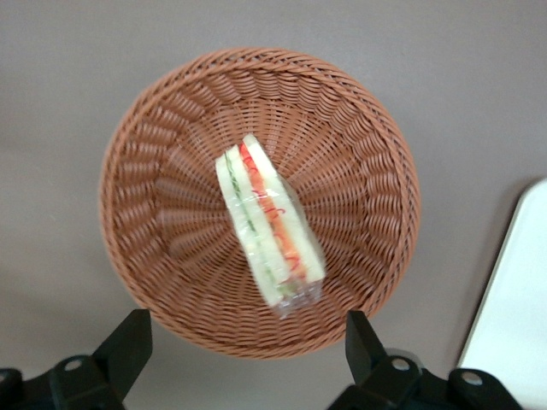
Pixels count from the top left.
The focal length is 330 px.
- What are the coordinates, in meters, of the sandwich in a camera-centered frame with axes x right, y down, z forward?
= (-0.007, 0.009, 0.262)
